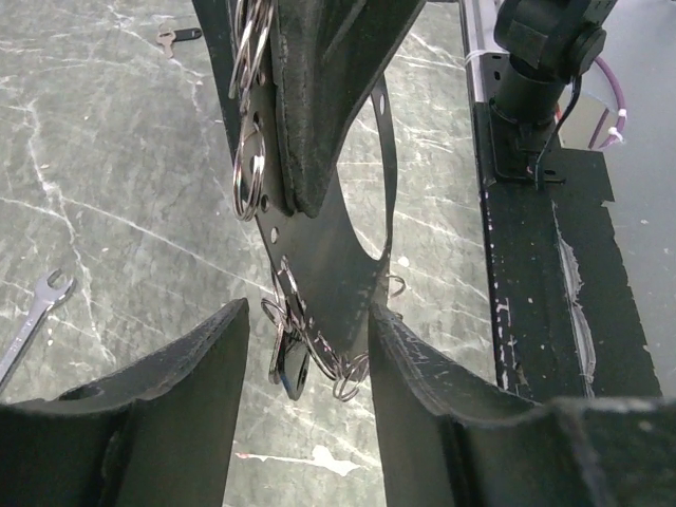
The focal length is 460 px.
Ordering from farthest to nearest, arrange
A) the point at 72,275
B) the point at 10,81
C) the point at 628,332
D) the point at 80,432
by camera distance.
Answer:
the point at 10,81, the point at 72,275, the point at 628,332, the point at 80,432

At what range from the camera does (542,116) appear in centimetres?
47.3

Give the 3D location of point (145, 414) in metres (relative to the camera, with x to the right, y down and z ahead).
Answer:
(-0.028, 0.023, 0.065)

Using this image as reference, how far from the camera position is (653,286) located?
1.288 feet

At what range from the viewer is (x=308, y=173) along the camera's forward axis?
113 mm

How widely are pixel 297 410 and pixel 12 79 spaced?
0.538 meters

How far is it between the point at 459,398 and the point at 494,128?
1.518 feet

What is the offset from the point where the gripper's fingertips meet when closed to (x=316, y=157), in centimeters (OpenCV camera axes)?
(0.4, -4.2, -3.5)

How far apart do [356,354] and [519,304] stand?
0.834 ft

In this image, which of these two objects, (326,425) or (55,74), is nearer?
(326,425)

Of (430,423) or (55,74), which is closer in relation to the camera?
(430,423)

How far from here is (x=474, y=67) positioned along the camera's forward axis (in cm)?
55.2

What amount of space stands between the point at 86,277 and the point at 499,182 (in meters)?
0.399

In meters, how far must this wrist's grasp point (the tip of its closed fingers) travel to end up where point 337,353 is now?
0.022

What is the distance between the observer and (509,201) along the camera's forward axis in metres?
0.443

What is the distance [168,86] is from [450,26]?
0.369 meters

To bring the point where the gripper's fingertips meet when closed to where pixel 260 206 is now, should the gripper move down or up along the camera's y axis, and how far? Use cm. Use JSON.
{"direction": "up", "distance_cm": 2.9}

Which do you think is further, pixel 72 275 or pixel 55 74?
pixel 55 74

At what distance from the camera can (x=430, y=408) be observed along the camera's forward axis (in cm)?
6.7

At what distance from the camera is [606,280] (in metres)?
0.395

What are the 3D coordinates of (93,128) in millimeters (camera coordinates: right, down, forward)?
(-273, -140, 500)

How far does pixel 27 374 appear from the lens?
0.352m

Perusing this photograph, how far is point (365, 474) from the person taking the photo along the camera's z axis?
1.039 feet

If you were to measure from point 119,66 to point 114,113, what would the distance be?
0.292 ft

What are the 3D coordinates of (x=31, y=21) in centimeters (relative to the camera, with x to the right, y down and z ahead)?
(-42.2, -31.9, 61.2)

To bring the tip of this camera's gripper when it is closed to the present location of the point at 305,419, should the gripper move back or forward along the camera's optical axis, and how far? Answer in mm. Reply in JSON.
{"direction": "forward", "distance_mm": 188}

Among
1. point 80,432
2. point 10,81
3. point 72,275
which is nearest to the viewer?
point 80,432
